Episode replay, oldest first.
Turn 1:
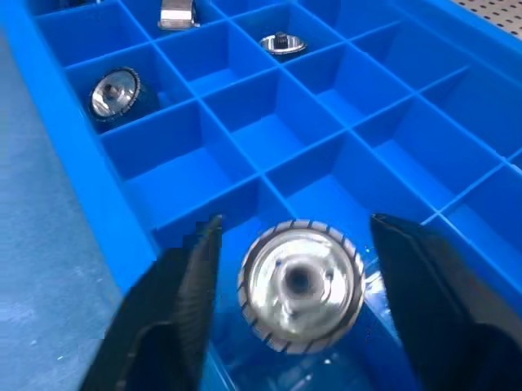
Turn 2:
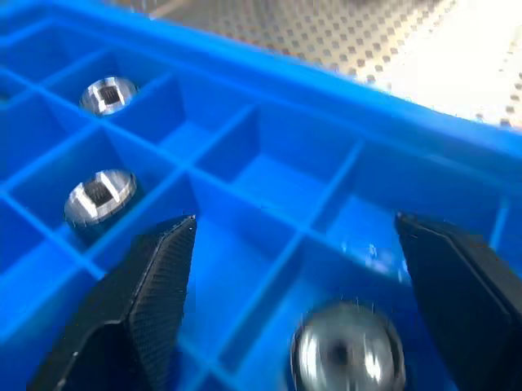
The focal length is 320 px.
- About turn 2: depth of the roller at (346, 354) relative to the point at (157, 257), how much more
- Roughly 0.023 m.
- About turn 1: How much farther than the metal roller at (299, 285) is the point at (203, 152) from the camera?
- Roughly 0.092 m.
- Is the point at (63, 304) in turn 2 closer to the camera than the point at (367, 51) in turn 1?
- Yes.
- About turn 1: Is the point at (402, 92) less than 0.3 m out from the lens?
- Yes.
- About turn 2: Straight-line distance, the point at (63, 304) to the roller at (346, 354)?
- Roughly 0.092 m.
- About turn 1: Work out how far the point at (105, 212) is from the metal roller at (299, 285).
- Roughly 0.070 m.
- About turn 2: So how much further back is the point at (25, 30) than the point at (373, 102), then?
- Roughly 0.079 m.
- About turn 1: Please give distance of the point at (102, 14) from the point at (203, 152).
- Roughly 0.120 m.
